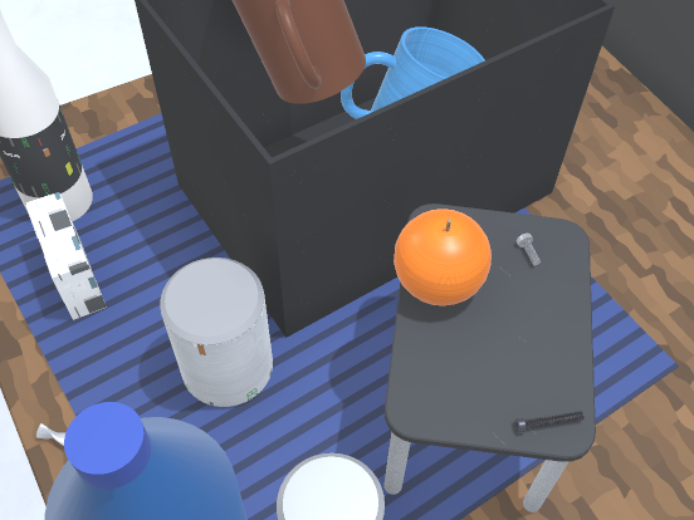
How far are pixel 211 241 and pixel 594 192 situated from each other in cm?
37.1

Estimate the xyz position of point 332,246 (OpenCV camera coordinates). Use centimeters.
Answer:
(-1.1, -1.0, 64.3)

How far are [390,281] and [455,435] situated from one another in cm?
24.9

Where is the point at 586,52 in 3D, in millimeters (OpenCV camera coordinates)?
(188, -163, 649)

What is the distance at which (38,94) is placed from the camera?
66.5 cm

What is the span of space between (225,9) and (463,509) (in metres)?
0.436

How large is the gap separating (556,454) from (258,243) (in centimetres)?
27.4

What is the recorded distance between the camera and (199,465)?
373 millimetres

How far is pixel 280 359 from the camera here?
0.696m

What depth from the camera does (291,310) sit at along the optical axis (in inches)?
26.72

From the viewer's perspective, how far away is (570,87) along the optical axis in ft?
2.214

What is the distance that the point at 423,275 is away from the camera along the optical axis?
52.7 cm

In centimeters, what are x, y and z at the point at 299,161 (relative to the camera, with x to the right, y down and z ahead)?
(-3.1, -6.4, 54.3)

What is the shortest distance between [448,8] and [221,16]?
242 mm

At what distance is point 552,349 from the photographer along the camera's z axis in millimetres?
547

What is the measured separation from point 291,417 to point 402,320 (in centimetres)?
16.0

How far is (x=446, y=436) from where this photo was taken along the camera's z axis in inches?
20.12

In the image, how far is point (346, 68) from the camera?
65.8 cm
